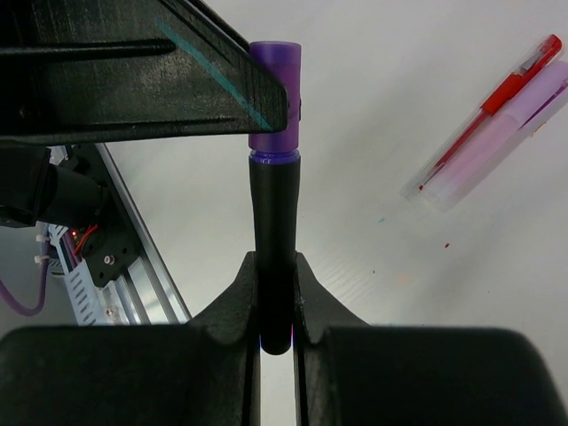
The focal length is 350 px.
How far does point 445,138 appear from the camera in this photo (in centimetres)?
25.6

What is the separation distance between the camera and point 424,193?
0.251 meters

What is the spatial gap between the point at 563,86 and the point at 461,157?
0.239ft

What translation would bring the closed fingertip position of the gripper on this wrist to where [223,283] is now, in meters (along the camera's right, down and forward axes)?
(-0.052, 0.042, 0.165)

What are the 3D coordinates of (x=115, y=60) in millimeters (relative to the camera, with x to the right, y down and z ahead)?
(-44, -41, 91)

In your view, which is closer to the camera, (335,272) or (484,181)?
(484,181)

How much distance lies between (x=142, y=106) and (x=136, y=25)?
0.020 meters

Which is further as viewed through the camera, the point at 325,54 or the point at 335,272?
the point at 325,54

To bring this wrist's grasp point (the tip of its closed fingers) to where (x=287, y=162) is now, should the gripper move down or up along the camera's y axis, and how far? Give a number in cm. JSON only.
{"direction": "up", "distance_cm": 3.6}

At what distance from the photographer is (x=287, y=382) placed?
266mm

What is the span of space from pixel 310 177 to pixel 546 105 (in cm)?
17.0

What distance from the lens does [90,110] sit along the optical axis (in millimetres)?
95

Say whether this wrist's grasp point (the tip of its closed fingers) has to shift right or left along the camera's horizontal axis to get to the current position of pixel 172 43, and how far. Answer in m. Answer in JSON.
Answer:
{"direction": "left", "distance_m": 0.027}

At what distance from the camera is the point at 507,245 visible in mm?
223

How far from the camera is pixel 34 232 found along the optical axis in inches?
18.27

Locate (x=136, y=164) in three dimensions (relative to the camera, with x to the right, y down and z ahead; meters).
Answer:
(-0.172, -0.058, 0.407)

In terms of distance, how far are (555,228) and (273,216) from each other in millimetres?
201

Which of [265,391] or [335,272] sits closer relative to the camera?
[265,391]

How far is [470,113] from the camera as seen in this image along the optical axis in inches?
9.93

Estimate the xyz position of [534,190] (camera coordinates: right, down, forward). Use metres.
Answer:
(0.164, -0.015, 0.223)

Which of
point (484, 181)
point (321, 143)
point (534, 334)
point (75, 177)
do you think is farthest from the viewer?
point (75, 177)

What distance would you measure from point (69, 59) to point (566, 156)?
27.1 cm

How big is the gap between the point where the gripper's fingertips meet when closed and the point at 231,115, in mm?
73

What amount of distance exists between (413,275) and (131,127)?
0.692ft

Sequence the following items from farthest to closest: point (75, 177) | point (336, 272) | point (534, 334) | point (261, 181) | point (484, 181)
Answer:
1. point (75, 177)
2. point (336, 272)
3. point (484, 181)
4. point (534, 334)
5. point (261, 181)

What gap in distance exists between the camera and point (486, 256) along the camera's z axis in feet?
0.743

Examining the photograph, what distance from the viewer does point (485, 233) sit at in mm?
230
